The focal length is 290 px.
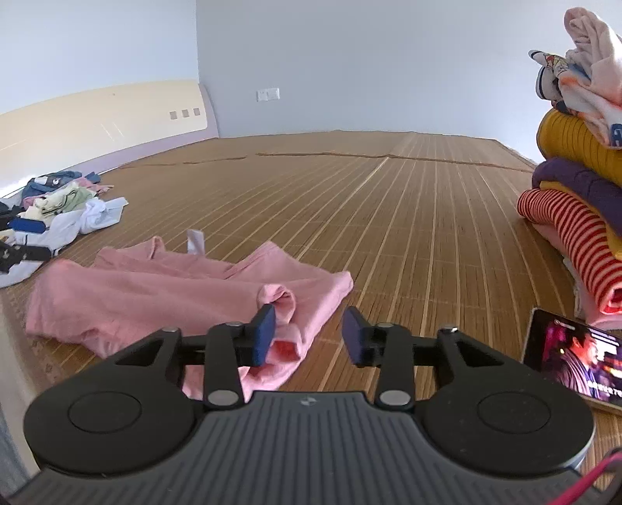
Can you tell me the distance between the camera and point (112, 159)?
135.8cm

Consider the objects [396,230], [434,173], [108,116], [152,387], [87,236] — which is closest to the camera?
[152,387]

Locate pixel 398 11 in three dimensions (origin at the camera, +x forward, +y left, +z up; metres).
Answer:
(1.232, -0.494, 1.388)

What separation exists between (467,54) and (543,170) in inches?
56.76

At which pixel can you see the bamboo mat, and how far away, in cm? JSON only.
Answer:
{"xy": [388, 217], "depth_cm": 40.4}

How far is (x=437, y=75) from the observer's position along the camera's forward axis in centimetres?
133.3

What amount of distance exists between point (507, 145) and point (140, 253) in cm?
174.1

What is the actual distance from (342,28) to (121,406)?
78.15 inches

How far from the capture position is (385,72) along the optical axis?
1.463 meters

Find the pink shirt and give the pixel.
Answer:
[147, 295]

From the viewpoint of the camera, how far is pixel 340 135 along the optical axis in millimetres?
1353

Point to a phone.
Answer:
[572, 361]

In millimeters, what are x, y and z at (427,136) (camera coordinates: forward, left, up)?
(1326, -577, 565)

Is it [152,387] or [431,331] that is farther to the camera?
[431,331]

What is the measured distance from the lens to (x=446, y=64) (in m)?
1.272

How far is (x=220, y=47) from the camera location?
5.982 feet

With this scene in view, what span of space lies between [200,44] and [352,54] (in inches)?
53.56

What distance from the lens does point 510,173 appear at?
2.071 ft

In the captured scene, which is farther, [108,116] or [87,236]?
[108,116]

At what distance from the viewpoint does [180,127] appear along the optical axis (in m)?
1.818
